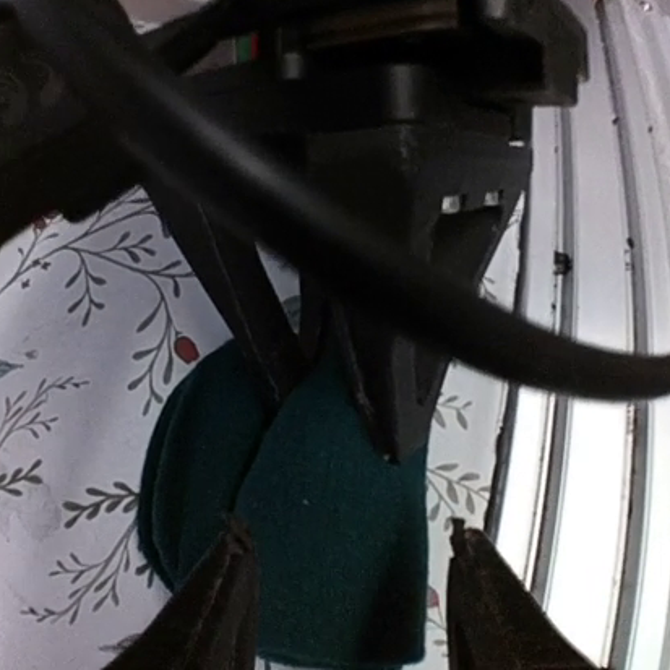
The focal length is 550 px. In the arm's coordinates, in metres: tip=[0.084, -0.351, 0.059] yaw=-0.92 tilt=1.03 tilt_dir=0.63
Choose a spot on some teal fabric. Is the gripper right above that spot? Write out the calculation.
Teal fabric: at (335, 516)
Going straight down, the gripper lands at: (350, 558)
Offset right in the picture ~ -0.003 m
Offset up in the picture ~ 0.009 m
Picture right, in the arm's axes = (cos(yaw), sin(yaw)) = (cos(-0.92), sin(-0.92)) = (0.606, -0.796)
Picture up, in the arm's axes = (-sin(yaw), cos(yaw)) = (0.796, 0.606)
Move = offset right * picture right + offset up * picture up = -0.003 * (0.606, -0.796) + 0.009 * (0.796, 0.606) = (0.005, 0.008) m
New position = tip + move = (0.084, -0.351) + (0.005, 0.008) = (0.089, -0.343) m
Length of the move = sqrt(0.005**2 + 0.008**2) = 0.009 m
Lined up (within 0.02 m)? 0.009 < 0.02, so yes
